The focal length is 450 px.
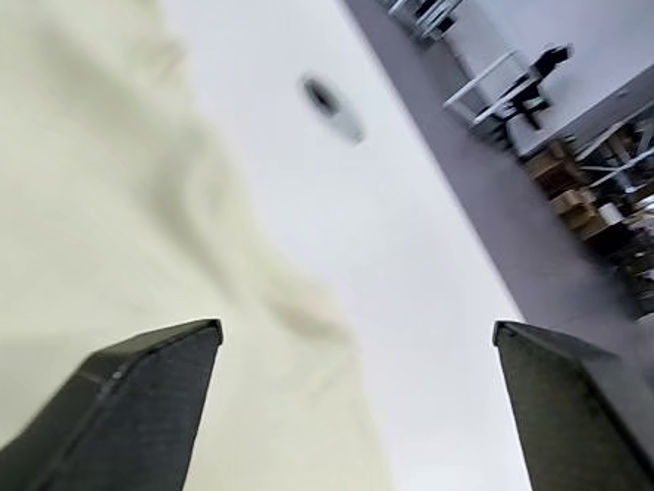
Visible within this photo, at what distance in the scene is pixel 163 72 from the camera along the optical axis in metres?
0.21

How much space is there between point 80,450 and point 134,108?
0.16 metres

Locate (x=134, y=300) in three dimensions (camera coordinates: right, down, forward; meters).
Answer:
(-0.057, 0.017, 0.137)

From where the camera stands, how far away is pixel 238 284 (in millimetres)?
171

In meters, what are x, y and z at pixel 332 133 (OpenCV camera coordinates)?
(0.005, -0.075, 0.312)

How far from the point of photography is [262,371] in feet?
0.51

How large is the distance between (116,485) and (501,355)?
78mm

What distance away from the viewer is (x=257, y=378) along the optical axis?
15.2 cm

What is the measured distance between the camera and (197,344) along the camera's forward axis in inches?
3.54

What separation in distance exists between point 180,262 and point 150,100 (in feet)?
0.25

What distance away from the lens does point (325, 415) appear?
0.17 metres

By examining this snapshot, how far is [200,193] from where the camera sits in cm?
18.5

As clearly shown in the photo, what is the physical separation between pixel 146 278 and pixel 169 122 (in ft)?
0.26

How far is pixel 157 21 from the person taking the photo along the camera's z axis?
0.23 meters

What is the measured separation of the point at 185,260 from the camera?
161 mm

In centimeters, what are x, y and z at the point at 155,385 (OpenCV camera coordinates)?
(-2.8, 2.3, 7.3)
